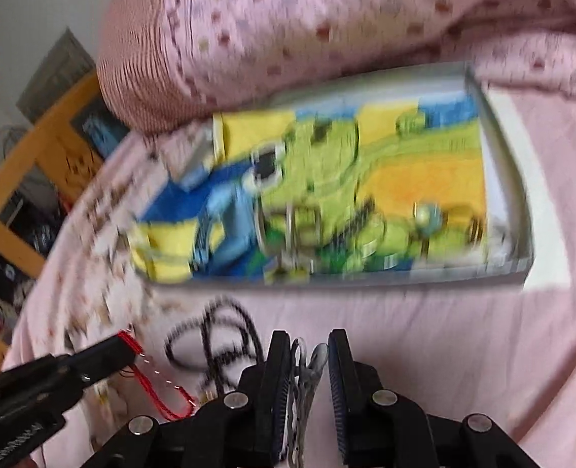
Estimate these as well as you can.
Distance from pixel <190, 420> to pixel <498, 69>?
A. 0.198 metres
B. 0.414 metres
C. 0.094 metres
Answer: B
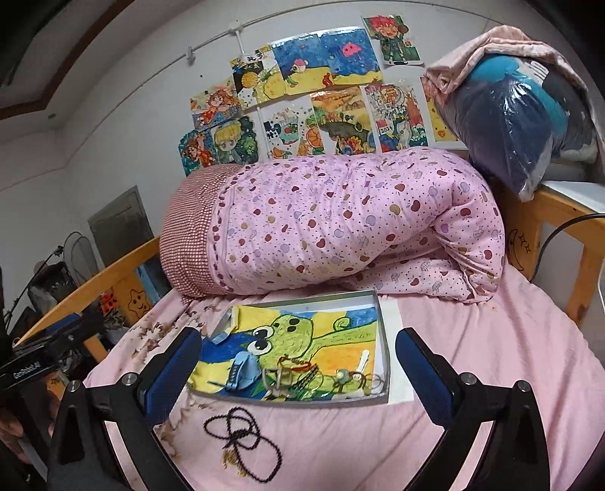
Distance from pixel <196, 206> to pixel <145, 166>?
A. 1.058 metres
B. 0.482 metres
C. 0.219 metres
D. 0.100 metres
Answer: A
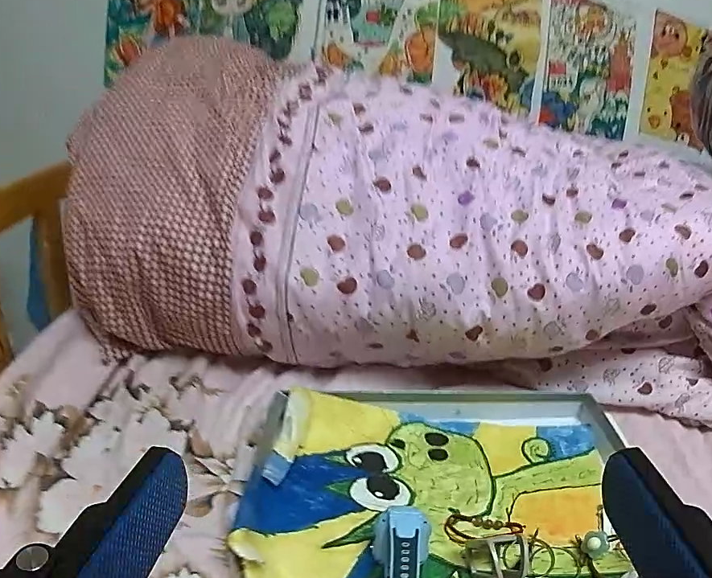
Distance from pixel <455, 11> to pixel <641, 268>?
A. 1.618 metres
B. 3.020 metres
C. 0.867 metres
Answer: C
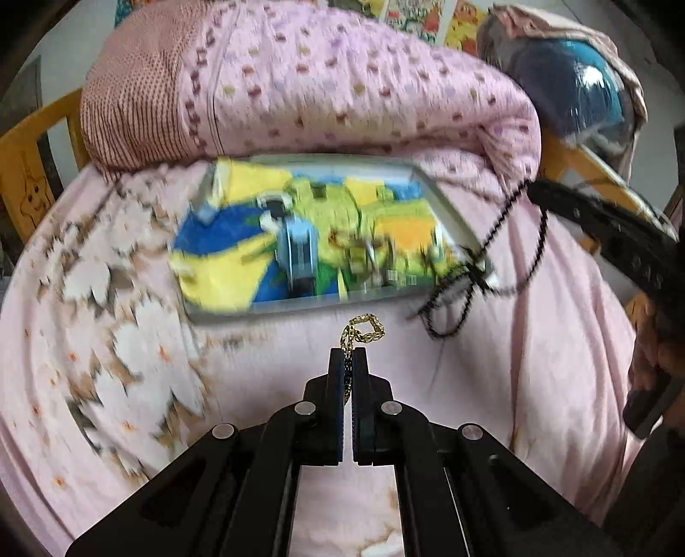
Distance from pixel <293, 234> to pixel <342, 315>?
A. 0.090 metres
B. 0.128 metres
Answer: A
